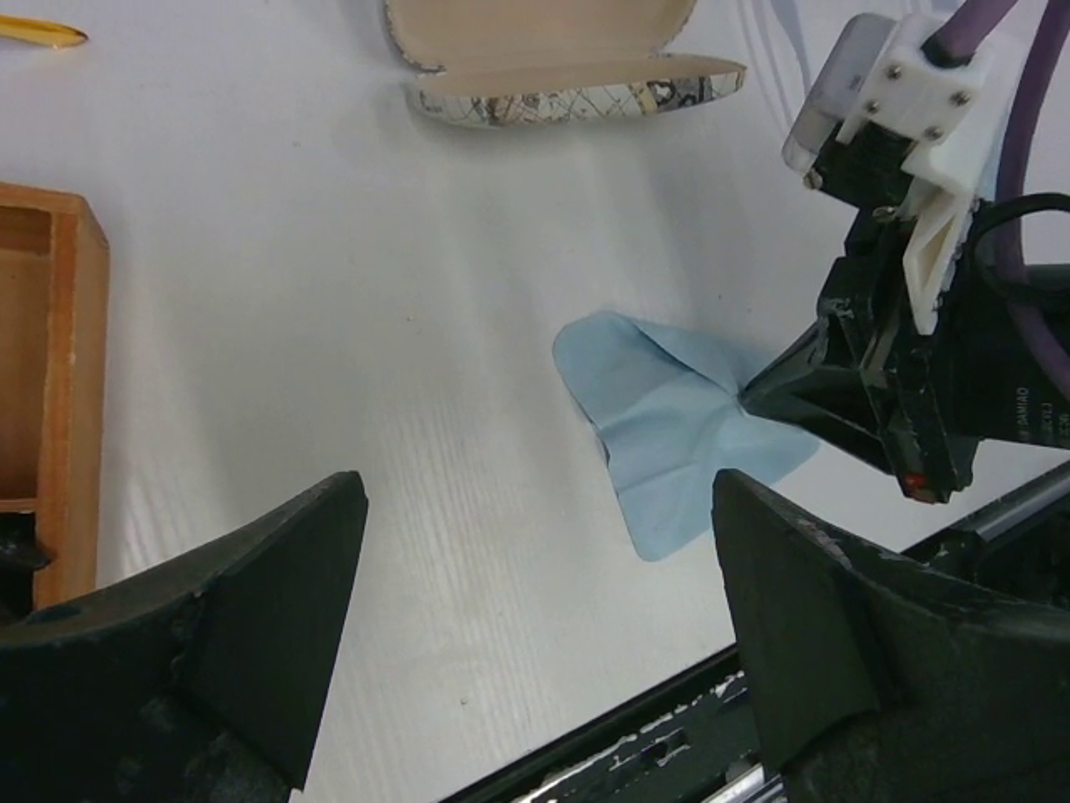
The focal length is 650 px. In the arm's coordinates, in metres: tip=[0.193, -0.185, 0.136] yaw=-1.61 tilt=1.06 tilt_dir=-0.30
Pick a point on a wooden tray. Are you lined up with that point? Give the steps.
Wooden tray: at (54, 246)
Going straight down, the gripper lands at: (401, 484)
Gap right in the image: about -0.111 m
Gap up in the image: about 0.066 m
Image right, in the arm's axes = (cos(yaw), sin(yaw)) = (cos(-1.61), sin(-1.61)) = (-0.039, -0.999)
Image up, in the arm's axes = (-sin(yaw), cos(yaw)) = (0.999, -0.039)
Move = gap right * image right + gap up * image up = -0.111 * (-0.039, -0.999) + 0.066 * (0.999, -0.039) = (0.070, 0.108) m
Target = tip + move = (0.193, -0.185) + (0.070, 0.108) = (0.263, -0.077) m
Distance to move = sqrt(0.070^2 + 0.108^2) = 0.129 m
Lined up (within 0.02 m)? 0.129 >= 0.02, so no
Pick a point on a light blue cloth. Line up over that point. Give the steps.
Light blue cloth: at (656, 388)
Going straight down, the gripper lands at: (401, 484)
Gap right in the image: about 0.123 m
Gap up in the image: about 0.046 m
Image right, in the arm's axes = (cos(yaw), sin(yaw)) = (cos(-1.61), sin(-1.61)) = (-0.039, -0.999)
Image up, in the arm's axes = (-sin(yaw), cos(yaw)) = (0.999, -0.039)
Move = gap right * image right + gap up * image up = 0.123 * (-0.039, -0.999) + 0.046 * (0.999, -0.039) = (0.041, -0.125) m
Target = tip + move = (0.193, -0.185) + (0.041, -0.125) = (0.234, -0.310) m
Distance to move = sqrt(0.041^2 + (-0.125)^2) = 0.132 m
Lined up to begin with (within 0.02 m)? 0.132 >= 0.02, so no
